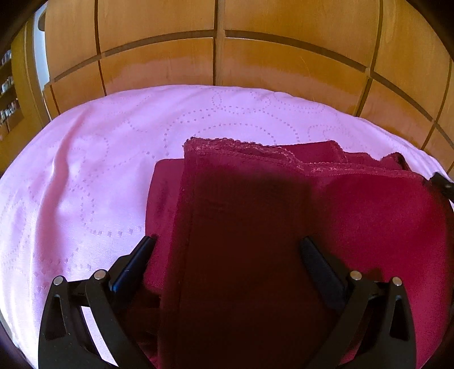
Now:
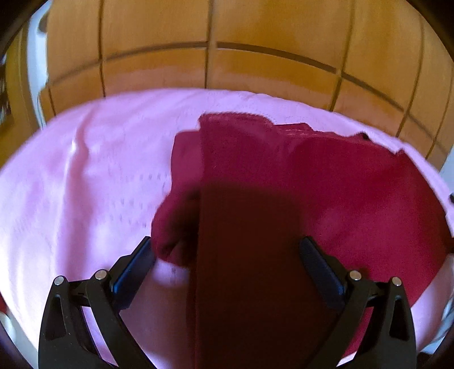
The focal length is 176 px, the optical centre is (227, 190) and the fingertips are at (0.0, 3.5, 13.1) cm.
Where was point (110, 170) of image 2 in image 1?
[83, 203]
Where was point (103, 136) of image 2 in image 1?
[85, 151]
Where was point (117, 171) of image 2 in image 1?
[89, 207]
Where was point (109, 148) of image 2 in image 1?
[87, 172]
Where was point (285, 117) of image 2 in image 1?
[308, 127]
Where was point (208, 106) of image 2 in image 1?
[211, 110]
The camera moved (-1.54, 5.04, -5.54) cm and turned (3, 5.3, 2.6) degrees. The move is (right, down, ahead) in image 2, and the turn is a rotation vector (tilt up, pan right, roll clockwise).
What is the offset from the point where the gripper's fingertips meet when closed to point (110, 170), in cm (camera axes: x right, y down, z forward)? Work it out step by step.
In image 1: (83, 203)
Lens distortion: too large to triangulate
Depth by eye ≈ 16.9 cm
Right of the camera ≈ -13.5 cm
Down from the camera ≈ -2.3 cm
From the fingertips = (right, down, depth) - fingertips = (-13.5, -2.3, 16.9) - (0.0, 3.5, 13.1) = (-13.5, -5.8, 3.8) cm
Between the fingers? no
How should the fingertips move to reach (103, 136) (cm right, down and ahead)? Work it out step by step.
In image 1: (85, 151)
Lens distortion: too large to triangulate
Depth by eye ≈ 22.1 cm
Right of the camera ≈ -20.0 cm
Down from the camera ≈ -8.8 cm
From the fingertips = (right, down, depth) - fingertips = (-20.0, -8.8, 22.1) - (0.0, 3.5, 13.1) = (-20.0, -12.3, 9.0) cm
Between the fingers? no
